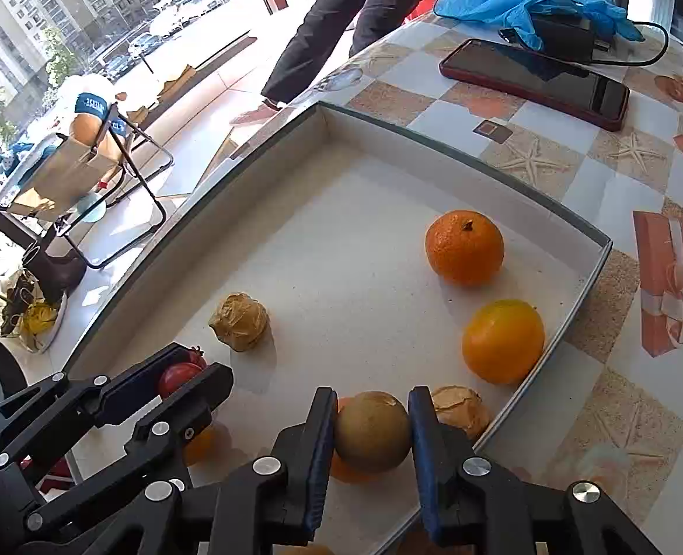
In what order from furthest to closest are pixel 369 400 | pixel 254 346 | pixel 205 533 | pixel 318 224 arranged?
pixel 318 224 → pixel 254 346 → pixel 369 400 → pixel 205 533

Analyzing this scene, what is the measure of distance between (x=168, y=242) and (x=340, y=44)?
1545 mm

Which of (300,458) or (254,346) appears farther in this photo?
(254,346)

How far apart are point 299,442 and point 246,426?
0.296 ft

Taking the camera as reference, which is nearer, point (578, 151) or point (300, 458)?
point (300, 458)

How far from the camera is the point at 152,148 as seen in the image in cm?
136.7

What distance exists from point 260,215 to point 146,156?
147.8cm

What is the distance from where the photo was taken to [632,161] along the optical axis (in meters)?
0.179

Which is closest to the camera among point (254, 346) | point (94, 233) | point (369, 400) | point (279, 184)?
point (369, 400)

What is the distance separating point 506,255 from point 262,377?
0.143 metres

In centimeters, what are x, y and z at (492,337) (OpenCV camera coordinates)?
(5.8, 2.3, 12.9)

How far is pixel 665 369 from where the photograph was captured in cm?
11.9

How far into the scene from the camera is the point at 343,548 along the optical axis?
128 millimetres

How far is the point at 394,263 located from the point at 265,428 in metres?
0.109

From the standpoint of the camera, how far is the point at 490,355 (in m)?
0.128

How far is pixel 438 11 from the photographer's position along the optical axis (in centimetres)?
31.7

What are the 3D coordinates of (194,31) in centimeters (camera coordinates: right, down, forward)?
(-87.3, -142.5, 160.1)

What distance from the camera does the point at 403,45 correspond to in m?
0.309

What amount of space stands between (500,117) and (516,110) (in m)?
0.018

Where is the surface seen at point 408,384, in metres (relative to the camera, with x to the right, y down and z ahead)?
(0.030, 0.049, 0.158)

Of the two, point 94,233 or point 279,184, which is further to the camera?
point 94,233

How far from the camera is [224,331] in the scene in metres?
0.176

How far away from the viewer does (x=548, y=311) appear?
154 millimetres
